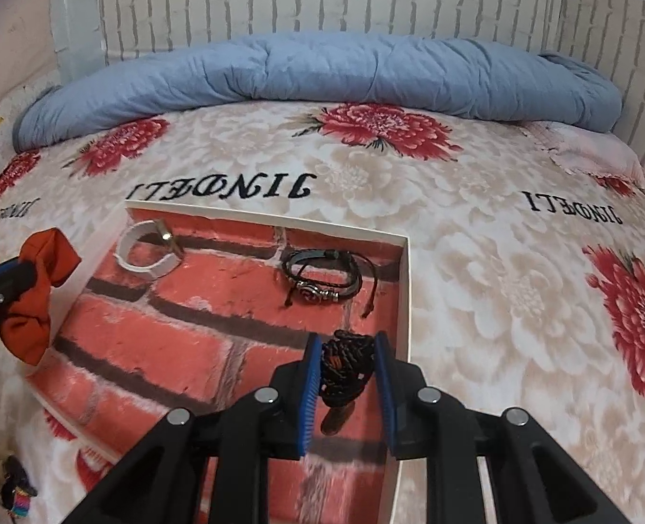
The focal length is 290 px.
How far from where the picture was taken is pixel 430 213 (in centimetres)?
31.3

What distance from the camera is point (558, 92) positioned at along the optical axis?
452 millimetres

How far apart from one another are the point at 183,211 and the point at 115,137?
0.478m

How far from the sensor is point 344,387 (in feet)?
0.370

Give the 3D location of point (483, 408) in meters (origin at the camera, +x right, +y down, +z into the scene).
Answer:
(0.117, 0.109, 0.174)

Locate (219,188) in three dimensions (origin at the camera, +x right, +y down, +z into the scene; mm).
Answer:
(-134, -94, 356)

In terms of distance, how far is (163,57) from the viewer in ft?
1.944

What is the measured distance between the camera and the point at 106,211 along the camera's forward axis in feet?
1.102

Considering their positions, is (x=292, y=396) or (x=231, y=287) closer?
(x=292, y=396)

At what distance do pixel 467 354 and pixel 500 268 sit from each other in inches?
4.49

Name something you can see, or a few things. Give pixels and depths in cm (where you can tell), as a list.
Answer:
- bedspread (488,246): 28.5 cm
- white bangle (147,253)
- braided black cord (347,367)

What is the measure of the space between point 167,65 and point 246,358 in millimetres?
747

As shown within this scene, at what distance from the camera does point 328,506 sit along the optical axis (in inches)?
5.48

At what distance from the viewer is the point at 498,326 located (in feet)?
0.719

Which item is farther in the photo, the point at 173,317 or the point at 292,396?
the point at 173,317

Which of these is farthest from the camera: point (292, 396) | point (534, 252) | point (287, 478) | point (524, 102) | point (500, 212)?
point (524, 102)

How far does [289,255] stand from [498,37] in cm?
116.8

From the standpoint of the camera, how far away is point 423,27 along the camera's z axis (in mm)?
745
